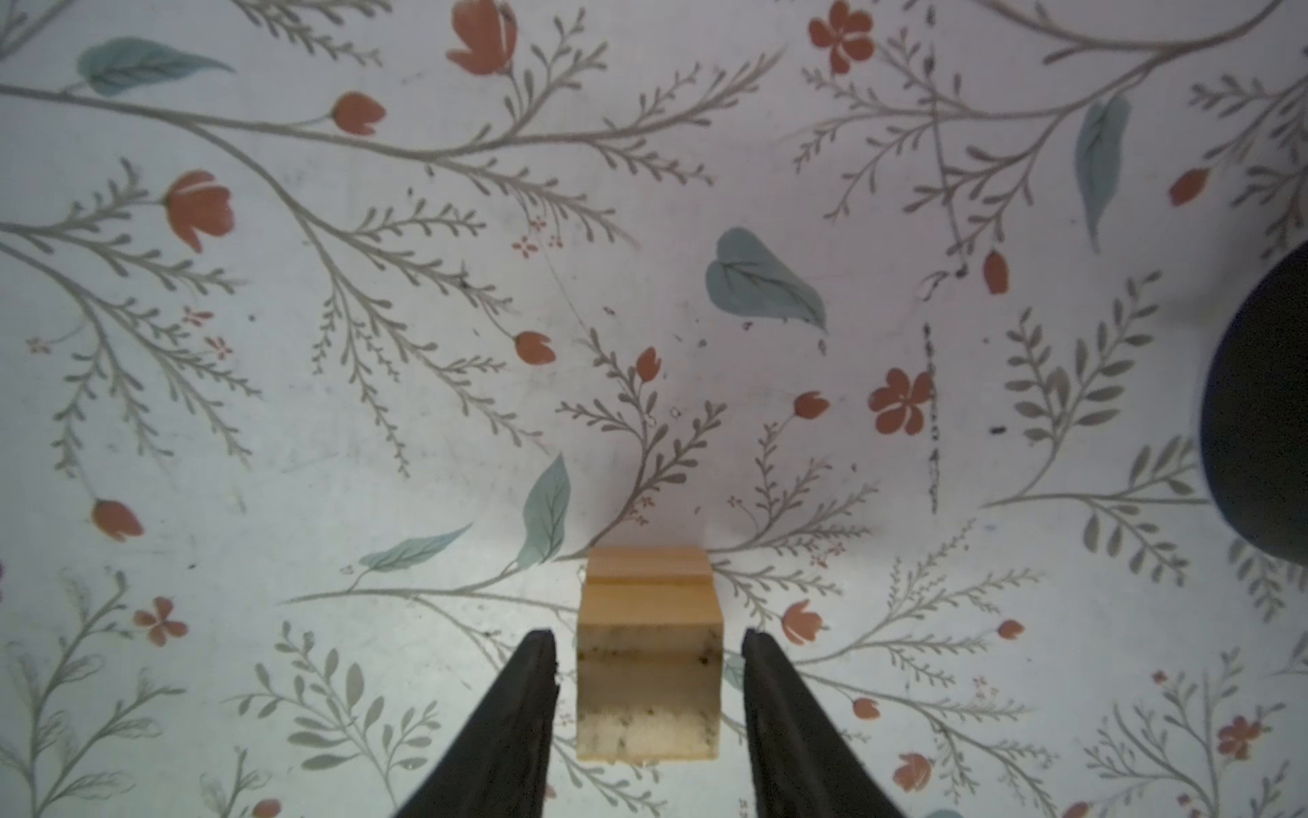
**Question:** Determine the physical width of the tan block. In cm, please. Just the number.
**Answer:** 2.9

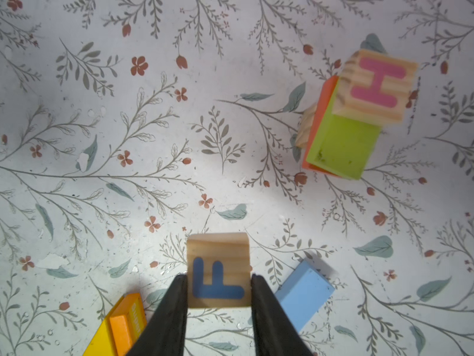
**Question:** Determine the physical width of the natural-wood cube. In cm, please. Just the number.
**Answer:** 2.8

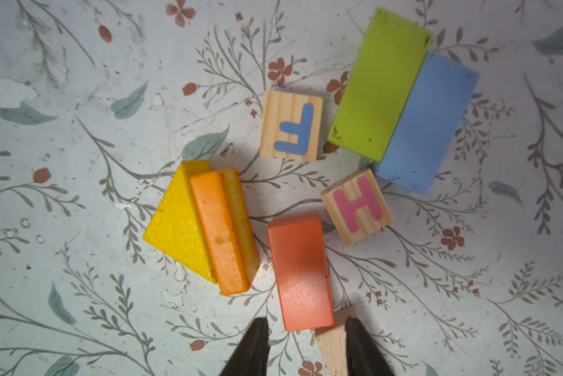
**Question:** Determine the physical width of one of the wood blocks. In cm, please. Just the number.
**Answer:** 3.0

